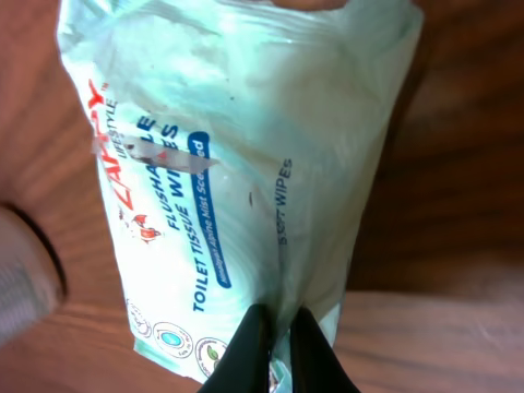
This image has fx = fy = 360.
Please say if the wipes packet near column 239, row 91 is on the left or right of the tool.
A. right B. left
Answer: B. left
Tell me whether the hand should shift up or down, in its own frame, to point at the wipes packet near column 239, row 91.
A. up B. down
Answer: A. up
